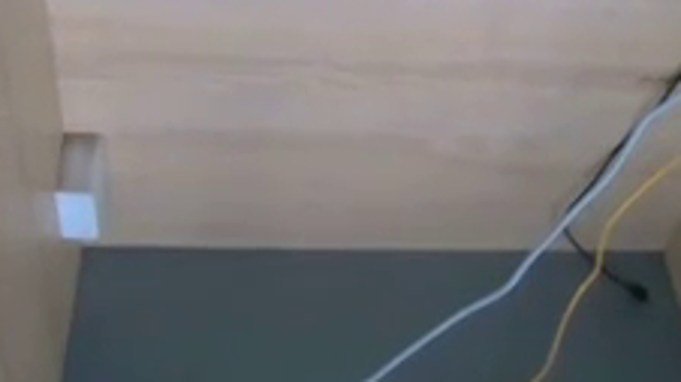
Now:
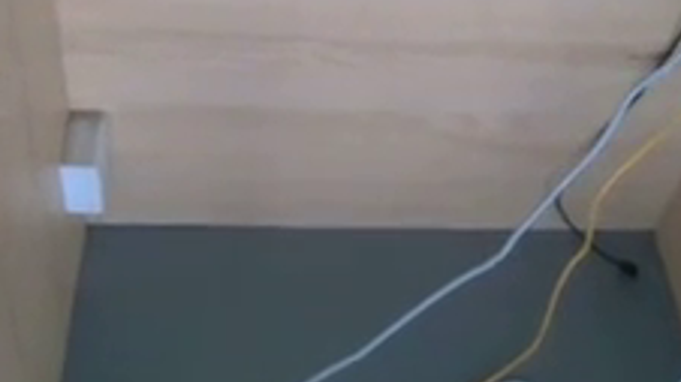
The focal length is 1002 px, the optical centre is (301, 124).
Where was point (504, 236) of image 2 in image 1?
[514, 260]
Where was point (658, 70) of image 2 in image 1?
[672, 95]
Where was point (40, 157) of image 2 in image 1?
[34, 181]
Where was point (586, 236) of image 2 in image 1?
[595, 259]
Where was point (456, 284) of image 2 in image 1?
[462, 309]
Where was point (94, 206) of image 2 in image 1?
[90, 229]
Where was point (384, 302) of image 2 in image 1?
[388, 328]
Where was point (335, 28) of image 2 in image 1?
[338, 51]
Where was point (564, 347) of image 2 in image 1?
[574, 374]
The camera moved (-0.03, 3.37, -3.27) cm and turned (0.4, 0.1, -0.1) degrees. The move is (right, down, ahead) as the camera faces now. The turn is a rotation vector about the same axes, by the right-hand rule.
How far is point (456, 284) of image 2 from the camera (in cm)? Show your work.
Match in image 1: (462, 309)
Lens distortion: small
Corrected for the turn = (462, 309) rotated by (-0.4, -0.1, 0.1) degrees = (460, 316)
Shift in y = 316 − 284 = 32 px
Pixels from centre = 316 − 124 = 192 px
Depth = (focal length × move down − pixels from centre × move ahead) / shift = (1002 × 3.37 − 192 × (-3.27)) / 32 = (3376.74 − (-627.84)) / 32 = 4004.58 / 32 = 125.1 cm
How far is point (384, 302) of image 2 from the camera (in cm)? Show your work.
Match in image 1: (388, 328)
Lens distortion: small
Corrected for the turn = (388, 328) rotated by (-0.4, -0.1, 0.1) degrees = (386, 335)
Shift in y = 335 − 302 = 33 px
Pixels from centre = 335 − 124 = 211 px
Depth = (focal length × move down − pixels from centre × move ahead) / shift = (1002 × 3.37 − 211 × (-3.27)) / 33 = (3376.74 − (-689.97)) / 33 = 4066.71 / 33 = 123.2 cm
